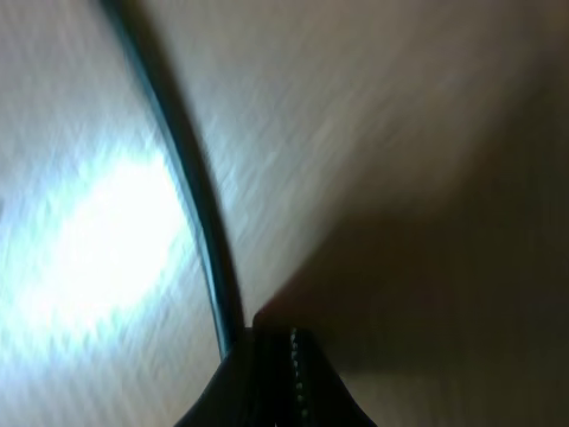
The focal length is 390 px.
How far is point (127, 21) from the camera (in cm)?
7.8
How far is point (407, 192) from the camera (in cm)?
8.3
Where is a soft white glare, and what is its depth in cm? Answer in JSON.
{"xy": [112, 248], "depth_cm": 9.4}
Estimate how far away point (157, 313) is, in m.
0.098
